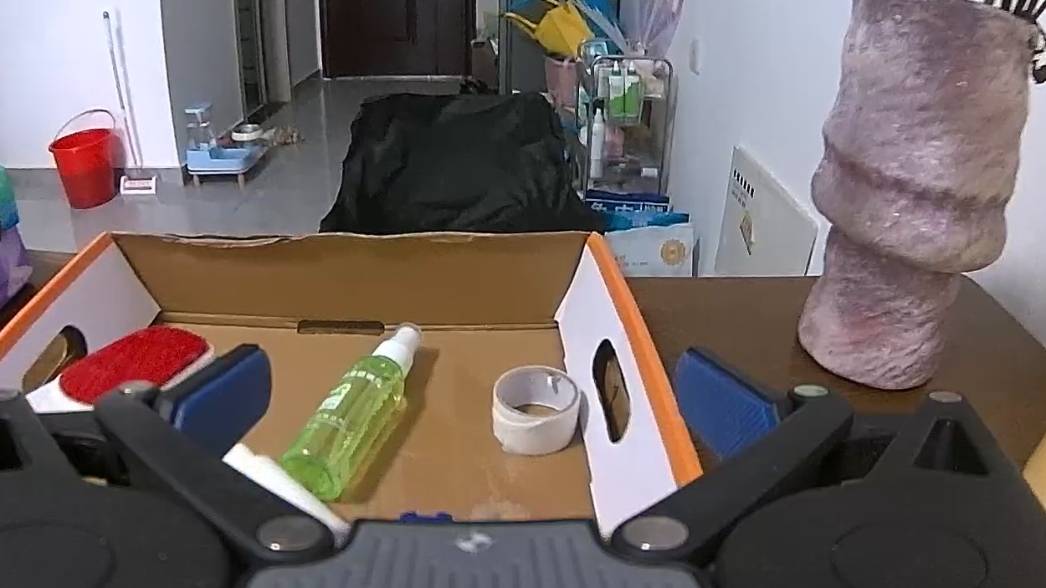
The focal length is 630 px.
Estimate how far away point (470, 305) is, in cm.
38.6
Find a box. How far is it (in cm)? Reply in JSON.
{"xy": [494, 304], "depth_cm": 38.6}
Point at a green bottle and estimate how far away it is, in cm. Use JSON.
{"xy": [340, 440], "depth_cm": 26.6}
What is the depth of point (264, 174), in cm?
268.2
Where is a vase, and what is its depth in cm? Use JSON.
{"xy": [922, 134], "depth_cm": 25.4}
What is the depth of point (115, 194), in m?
2.455
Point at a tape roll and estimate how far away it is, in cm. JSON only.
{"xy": [546, 432], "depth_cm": 28.6}
